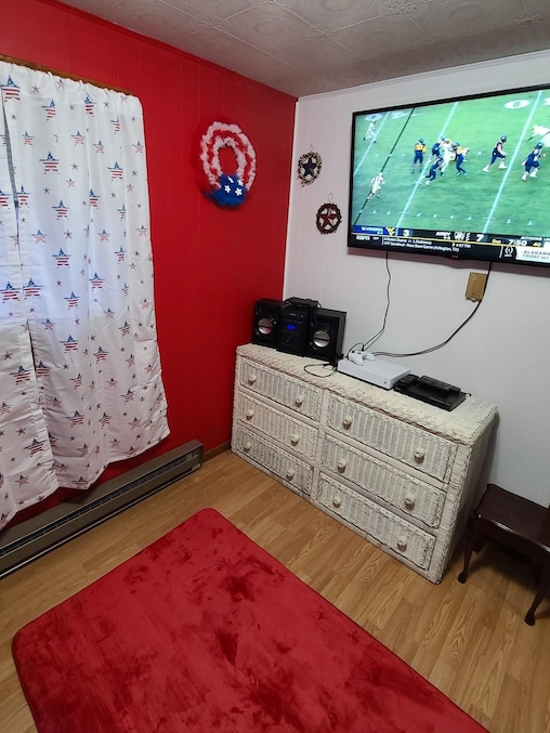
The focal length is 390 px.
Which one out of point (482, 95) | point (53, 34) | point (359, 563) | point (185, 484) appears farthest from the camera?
point (185, 484)

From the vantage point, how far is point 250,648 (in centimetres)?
162

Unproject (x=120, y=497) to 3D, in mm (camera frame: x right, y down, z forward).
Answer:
(-825, 687, 2142)

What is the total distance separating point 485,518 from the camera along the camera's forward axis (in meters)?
1.83

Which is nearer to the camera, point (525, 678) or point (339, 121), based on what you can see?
point (525, 678)

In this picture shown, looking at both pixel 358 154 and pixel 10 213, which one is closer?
pixel 10 213

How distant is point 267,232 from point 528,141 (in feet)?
4.71

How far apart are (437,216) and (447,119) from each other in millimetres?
437

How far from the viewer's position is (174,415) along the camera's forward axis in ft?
7.91

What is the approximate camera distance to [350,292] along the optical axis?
2.47 m

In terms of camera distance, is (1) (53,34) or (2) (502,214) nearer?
(1) (53,34)

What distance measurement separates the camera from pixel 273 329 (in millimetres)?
2557

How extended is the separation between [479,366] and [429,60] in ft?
4.94

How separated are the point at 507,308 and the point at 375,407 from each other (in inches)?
31.3

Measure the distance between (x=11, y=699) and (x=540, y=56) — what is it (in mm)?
3179

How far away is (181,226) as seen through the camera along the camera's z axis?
2.05m

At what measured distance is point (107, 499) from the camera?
2099mm

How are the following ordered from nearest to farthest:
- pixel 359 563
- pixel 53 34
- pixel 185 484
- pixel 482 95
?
pixel 53 34
pixel 482 95
pixel 359 563
pixel 185 484

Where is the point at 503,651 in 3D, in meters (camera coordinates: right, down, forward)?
(0.90, 1.12, 1.70)

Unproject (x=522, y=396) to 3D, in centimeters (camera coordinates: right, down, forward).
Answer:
(120, 14, 198)

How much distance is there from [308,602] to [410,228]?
1846 mm

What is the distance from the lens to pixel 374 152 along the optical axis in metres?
2.07

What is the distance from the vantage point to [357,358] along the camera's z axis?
227 cm
